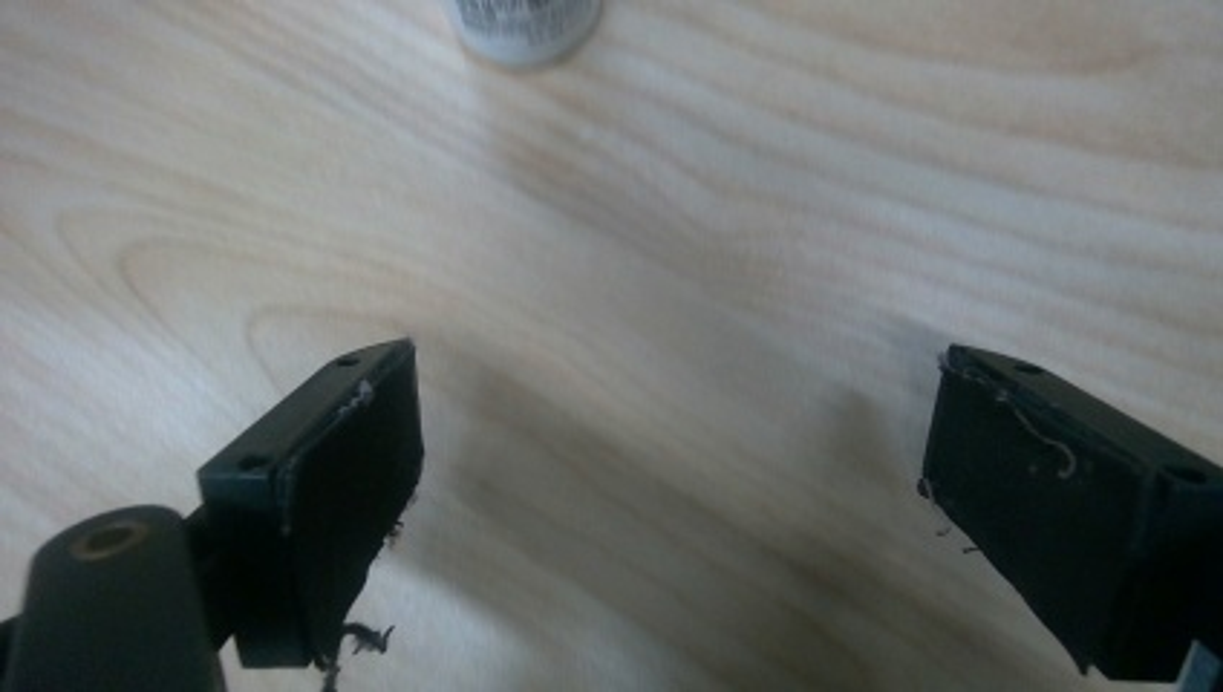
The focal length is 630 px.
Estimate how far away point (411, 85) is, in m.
0.124
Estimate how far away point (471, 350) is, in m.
0.114
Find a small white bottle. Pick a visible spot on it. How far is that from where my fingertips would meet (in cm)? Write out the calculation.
Where the fingertips would meet: pixel (660, 382), depth ≈ 11.2 cm
Small white bottle: pixel (520, 33), depth ≈ 12.2 cm
Forward = object depth - fingertip depth = 12.2 - 11.2 = 1.0 cm
Right of the fingertips ≈ -2.6 cm
Down from the fingertips ≈ -6.8 cm
Distance = sqrt(forward^2 + right^2 + down^2) = sqrt(1.0^2 + (-2.6)^2 + (-6.8)^2) = 7.3 cm
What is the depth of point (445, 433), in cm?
11.1
